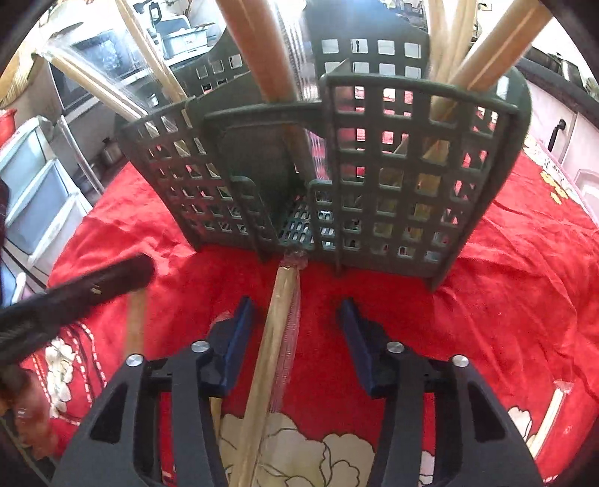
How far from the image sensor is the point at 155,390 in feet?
0.200

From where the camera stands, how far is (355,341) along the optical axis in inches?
3.54

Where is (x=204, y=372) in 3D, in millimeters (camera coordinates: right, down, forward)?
(-34, 45, 69)

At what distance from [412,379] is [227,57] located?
19.2cm

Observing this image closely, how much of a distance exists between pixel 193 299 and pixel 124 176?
0.294 metres

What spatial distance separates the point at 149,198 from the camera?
0.703ft

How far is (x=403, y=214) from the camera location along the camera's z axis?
0.288ft

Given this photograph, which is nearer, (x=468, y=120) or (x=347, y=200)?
(x=468, y=120)

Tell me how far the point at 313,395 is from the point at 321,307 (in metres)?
0.047

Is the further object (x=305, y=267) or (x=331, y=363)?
(x=305, y=267)

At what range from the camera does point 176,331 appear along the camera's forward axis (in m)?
0.121

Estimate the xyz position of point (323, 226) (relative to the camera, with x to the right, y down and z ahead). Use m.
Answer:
(0.012, -0.010, 0.111)

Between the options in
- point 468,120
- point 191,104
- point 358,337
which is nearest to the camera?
point 468,120

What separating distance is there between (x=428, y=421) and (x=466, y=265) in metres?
0.091

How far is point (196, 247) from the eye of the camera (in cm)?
15.4

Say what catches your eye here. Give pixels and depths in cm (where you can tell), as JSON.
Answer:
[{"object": "red tablecloth", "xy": [524, 300]}, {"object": "dark green utensil basket", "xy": [393, 169], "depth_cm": 7.1}]

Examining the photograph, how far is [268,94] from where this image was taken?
0.204 ft

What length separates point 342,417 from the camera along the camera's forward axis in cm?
8.3
